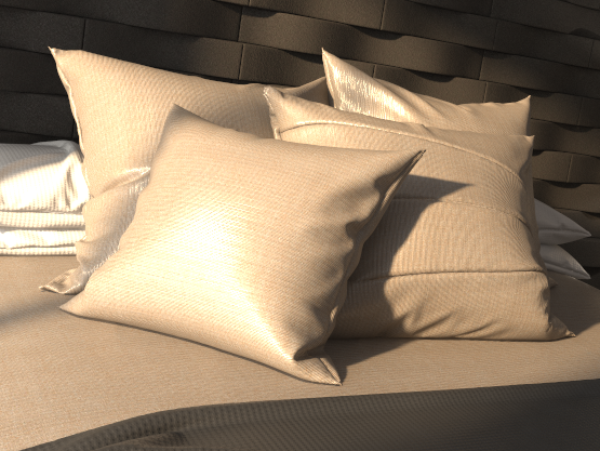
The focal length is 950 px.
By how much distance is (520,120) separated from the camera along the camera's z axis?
2387 millimetres

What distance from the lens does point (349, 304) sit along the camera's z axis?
1.74 meters

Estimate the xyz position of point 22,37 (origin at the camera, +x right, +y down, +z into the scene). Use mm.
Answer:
(-654, -454, 2444)

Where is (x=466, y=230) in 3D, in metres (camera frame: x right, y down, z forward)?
(0.32, 0.01, 1.82)

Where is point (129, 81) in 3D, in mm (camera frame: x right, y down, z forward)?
(-339, -293, 2023)

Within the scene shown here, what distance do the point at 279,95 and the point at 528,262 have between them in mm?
615

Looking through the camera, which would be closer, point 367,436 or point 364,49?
point 367,436

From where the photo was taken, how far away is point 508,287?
183 centimetres

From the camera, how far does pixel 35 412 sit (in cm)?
141

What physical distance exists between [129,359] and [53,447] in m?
0.34

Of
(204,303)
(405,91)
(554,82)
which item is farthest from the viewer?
(554,82)

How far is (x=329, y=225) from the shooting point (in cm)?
163

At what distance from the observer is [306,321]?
1.58m

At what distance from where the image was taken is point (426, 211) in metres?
1.82

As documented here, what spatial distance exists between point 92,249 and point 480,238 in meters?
0.73

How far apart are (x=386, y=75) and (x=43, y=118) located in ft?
3.09

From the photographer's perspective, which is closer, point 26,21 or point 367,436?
point 367,436

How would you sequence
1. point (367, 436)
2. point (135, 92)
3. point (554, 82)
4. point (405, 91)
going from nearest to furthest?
point (367, 436) → point (135, 92) → point (405, 91) → point (554, 82)

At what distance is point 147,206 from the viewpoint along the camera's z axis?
1728 mm

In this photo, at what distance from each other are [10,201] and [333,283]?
2.53ft

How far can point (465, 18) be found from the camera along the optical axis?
2.88 m

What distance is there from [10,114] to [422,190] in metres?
1.15

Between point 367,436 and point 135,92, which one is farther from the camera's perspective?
point 135,92
